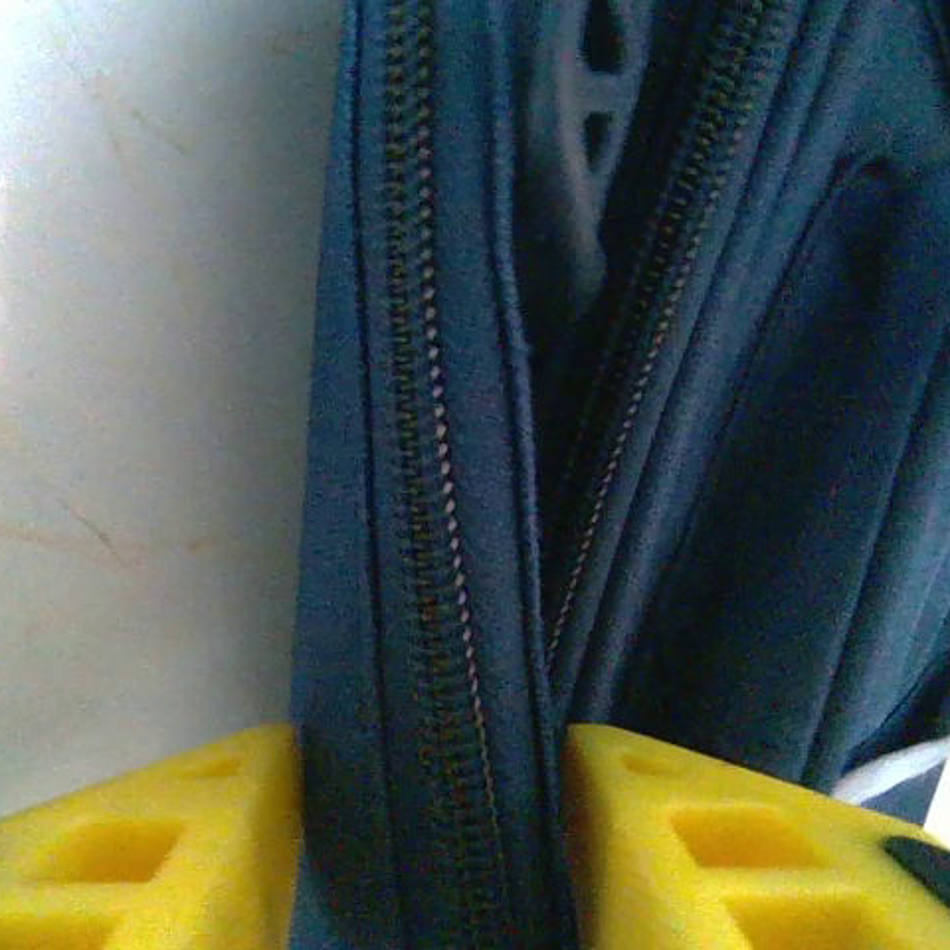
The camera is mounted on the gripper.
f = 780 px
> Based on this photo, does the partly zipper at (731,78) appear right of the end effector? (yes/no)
Yes.
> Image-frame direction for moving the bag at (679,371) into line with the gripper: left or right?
left
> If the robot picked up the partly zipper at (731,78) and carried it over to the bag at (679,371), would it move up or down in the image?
down
